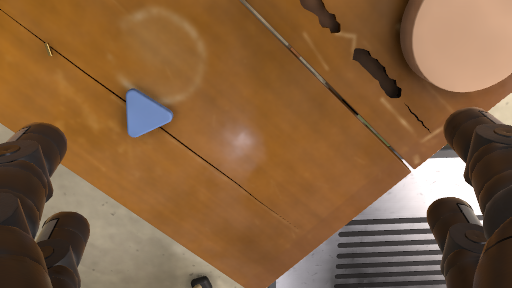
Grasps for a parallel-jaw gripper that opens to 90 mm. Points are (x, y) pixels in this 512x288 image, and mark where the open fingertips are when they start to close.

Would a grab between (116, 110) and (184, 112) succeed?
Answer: Yes

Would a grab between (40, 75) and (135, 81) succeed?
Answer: No

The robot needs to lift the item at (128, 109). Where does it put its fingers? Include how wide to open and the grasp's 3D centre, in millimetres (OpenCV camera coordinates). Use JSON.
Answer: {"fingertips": [[105, 117], [194, 109]], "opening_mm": 66, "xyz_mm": [-79, -23, 268]}

